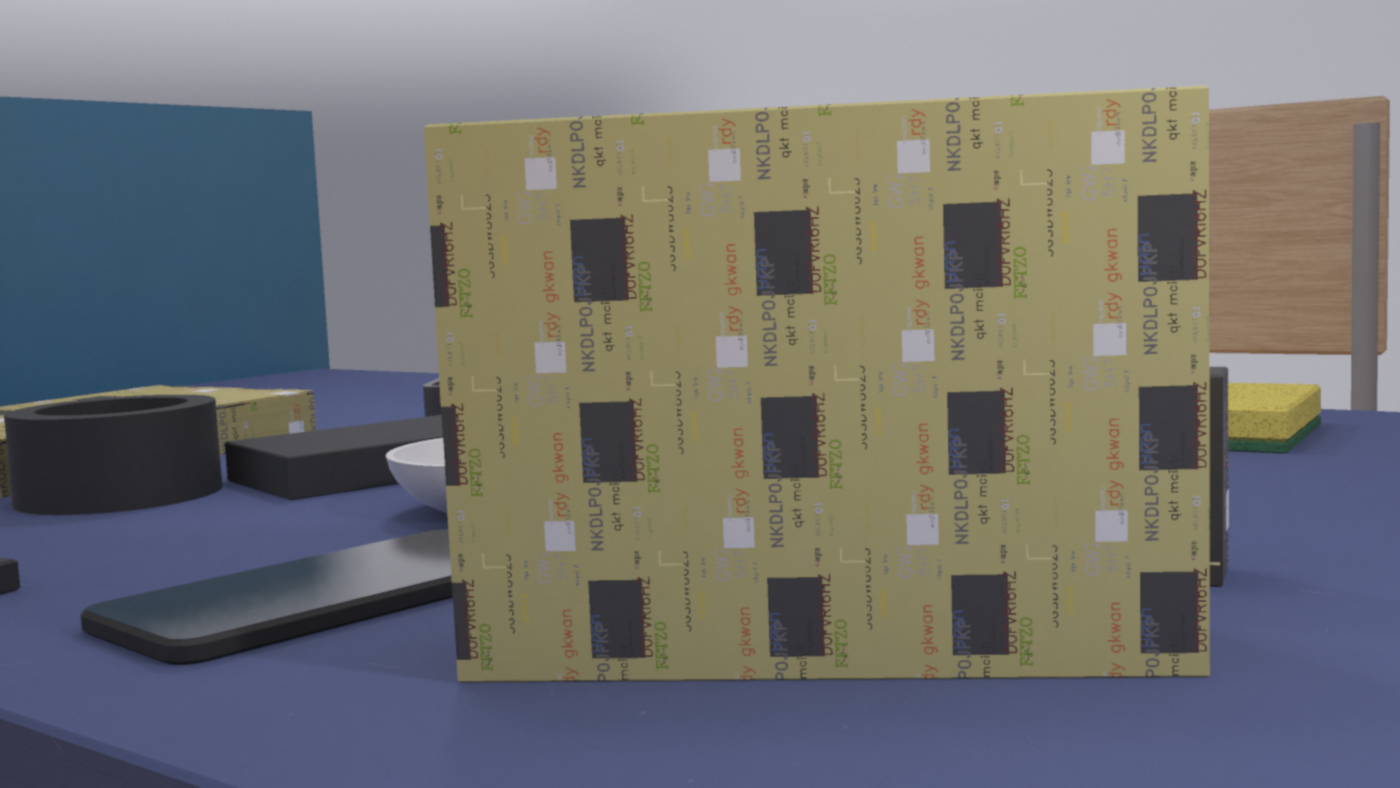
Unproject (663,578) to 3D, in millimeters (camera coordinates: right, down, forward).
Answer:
(-10, 52, 411)

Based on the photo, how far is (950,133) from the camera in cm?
38.9

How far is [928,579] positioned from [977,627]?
0.75 inches

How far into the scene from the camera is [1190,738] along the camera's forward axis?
354 millimetres

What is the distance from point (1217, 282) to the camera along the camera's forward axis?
1741mm

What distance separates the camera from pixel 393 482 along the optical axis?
769 millimetres

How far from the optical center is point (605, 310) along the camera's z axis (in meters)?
0.404

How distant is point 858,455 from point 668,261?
75 mm

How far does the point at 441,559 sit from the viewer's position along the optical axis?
548 mm

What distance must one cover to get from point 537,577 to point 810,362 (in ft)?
0.326

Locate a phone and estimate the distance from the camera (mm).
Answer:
(277, 601), 494 mm

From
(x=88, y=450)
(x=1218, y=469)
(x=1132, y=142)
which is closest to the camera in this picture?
(x=1132, y=142)

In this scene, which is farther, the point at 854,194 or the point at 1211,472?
the point at 1211,472

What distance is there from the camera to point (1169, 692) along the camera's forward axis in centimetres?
38.8

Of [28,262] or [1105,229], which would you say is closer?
[1105,229]

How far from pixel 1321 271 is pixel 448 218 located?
1.494 m

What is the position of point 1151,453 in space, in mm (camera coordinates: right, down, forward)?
(122, 16, 393)

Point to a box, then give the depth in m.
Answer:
(828, 390), 0.400 m

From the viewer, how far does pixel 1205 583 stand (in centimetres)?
39.6
